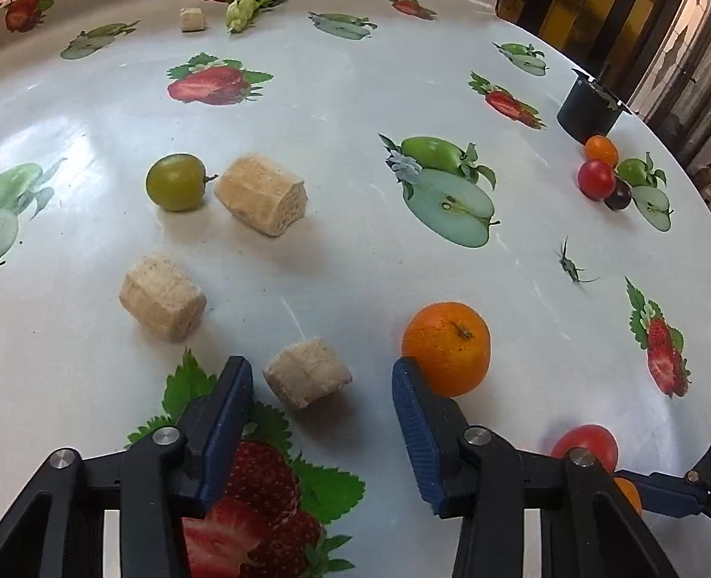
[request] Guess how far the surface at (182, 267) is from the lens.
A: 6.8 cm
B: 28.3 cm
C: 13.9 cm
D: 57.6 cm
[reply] C
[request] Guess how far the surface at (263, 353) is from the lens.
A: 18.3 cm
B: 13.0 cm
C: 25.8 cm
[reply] B
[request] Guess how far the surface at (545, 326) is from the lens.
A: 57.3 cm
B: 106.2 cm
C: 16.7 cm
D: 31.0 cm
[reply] C
